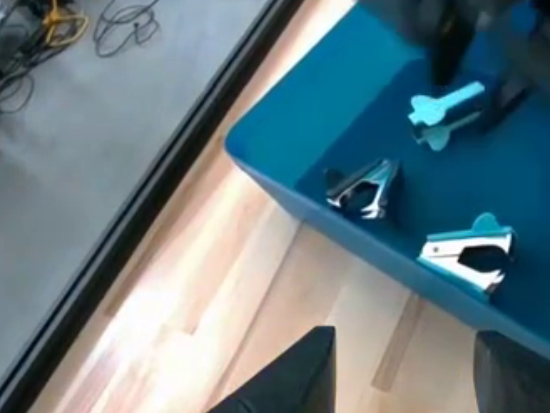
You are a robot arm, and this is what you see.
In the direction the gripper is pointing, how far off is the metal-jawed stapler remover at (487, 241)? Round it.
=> Something like 19 centimeters.
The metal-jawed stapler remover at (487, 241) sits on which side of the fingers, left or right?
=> My answer: right.
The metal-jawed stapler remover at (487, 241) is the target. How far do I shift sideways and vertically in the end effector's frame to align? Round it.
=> You'd move 6 centimeters right and 4 centimeters down.
